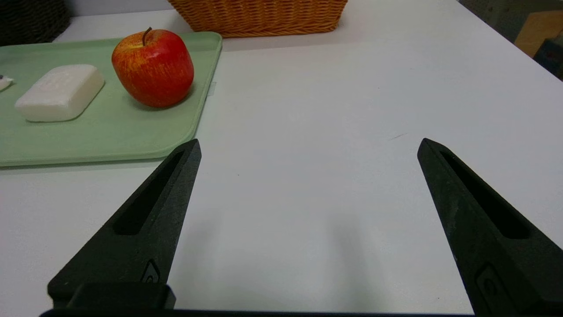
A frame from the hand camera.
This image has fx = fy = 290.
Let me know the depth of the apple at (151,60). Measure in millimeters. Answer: 275 millimeters
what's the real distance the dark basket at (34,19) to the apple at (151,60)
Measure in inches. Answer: 13.5 inches
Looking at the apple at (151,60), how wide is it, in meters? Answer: 0.074 meters
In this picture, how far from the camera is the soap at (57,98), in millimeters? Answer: 305 millimeters
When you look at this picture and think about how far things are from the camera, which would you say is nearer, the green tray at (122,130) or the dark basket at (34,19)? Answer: The green tray
